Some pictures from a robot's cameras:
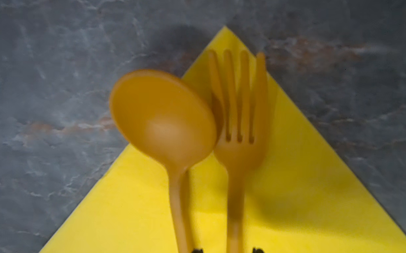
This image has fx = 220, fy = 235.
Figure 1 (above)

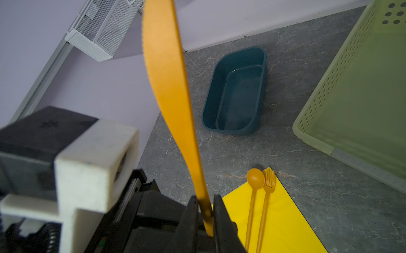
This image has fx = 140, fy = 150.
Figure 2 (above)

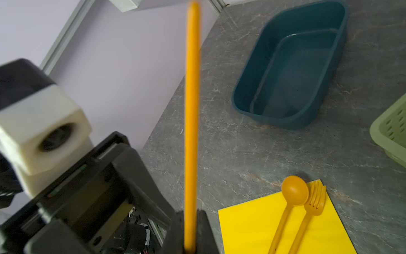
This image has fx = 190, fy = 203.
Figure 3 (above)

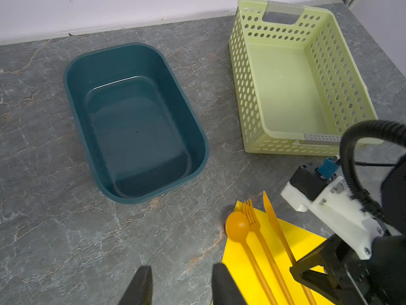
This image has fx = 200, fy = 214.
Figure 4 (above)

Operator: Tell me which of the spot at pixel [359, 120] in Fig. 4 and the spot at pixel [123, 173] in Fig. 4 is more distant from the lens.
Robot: the spot at pixel [359, 120] in Fig. 4
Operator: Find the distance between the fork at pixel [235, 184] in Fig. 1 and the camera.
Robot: 0.096 m
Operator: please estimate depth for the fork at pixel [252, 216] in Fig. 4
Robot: 0.344 m
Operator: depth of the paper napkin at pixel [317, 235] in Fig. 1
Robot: 0.096 m
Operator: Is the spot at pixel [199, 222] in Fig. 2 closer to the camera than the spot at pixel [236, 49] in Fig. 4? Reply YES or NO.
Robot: YES
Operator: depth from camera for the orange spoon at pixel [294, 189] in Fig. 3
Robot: 0.322 m
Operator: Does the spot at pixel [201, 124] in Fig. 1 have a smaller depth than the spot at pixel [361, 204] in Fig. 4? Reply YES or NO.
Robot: YES
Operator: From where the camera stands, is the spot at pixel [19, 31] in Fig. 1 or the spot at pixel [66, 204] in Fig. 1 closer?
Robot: the spot at pixel [19, 31] in Fig. 1
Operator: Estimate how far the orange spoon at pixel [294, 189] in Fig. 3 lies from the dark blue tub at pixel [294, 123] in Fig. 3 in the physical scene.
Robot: 0.101 m
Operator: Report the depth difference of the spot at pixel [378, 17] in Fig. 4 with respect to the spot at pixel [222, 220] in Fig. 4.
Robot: 0.340 m
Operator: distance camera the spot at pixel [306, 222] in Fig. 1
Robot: 0.096 m
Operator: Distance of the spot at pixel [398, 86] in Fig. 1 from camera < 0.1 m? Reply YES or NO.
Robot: YES
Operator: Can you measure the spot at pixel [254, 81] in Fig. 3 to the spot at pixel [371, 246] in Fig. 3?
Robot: 0.319 m
